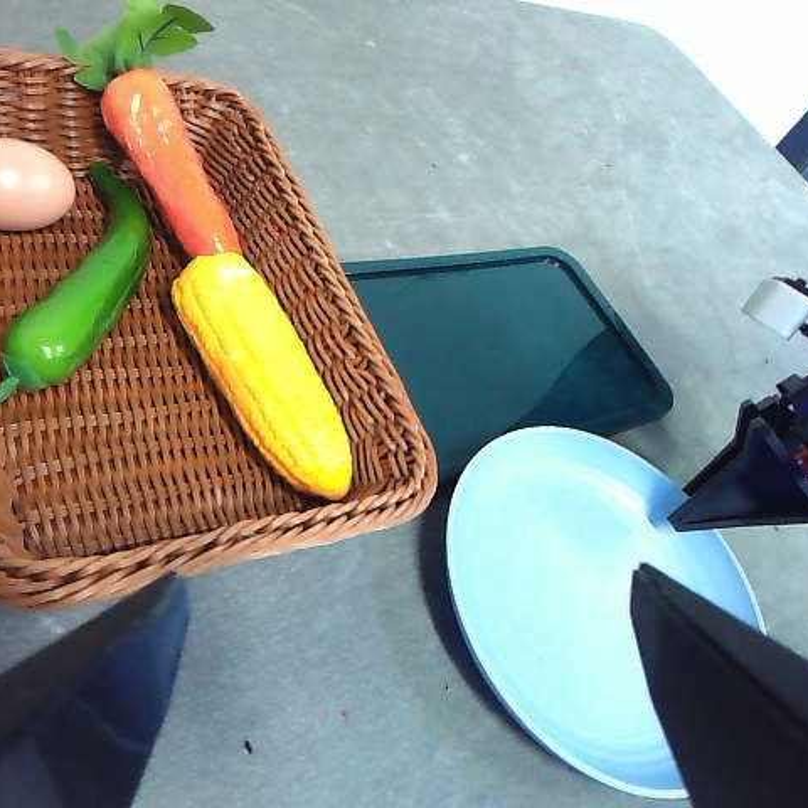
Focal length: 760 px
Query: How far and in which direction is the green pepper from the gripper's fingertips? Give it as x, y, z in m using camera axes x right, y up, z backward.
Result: [-0.153, 0.061, -0.205]
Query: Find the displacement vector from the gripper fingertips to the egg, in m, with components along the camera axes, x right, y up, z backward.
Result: [-0.193, 0.134, -0.238]
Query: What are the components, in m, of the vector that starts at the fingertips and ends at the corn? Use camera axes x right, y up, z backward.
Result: [-0.079, 0.062, -0.231]
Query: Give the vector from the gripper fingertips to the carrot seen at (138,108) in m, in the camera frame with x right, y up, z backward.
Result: [-0.140, 0.181, -0.269]
